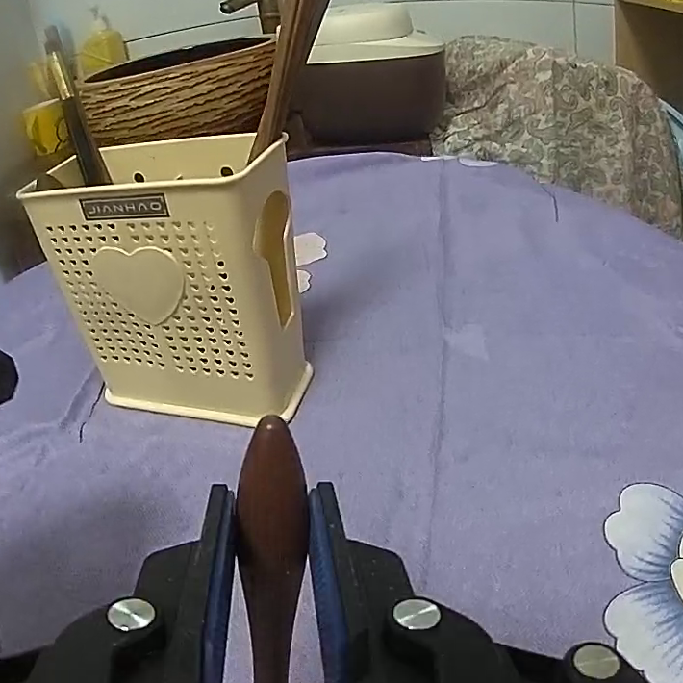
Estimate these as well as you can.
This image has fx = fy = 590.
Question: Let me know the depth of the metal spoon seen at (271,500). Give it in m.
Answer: Looks like 0.114 m.

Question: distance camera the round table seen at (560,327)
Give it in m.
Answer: Depth: 0.365 m.

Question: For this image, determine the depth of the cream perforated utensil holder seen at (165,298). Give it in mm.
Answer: The depth is 306 mm.

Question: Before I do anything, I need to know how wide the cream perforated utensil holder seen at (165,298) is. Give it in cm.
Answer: Just about 13.4 cm.

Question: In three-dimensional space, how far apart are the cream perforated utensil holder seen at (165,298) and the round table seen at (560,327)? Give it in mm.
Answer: The distance is about 257 mm.

